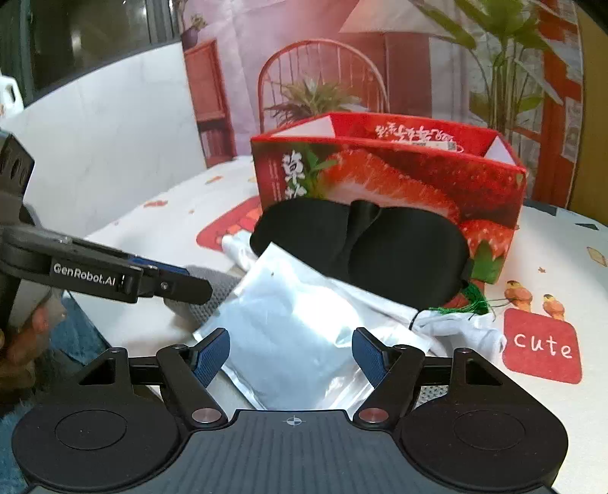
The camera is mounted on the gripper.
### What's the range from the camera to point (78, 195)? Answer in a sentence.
Along the camera's viewing axis, point (78, 195) is 104.8 cm out.

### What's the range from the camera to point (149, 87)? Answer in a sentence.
Along the camera's viewing axis, point (149, 87) is 96.9 cm out.

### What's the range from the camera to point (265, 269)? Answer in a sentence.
Along the camera's viewing axis, point (265, 269) is 24.3 cm out.

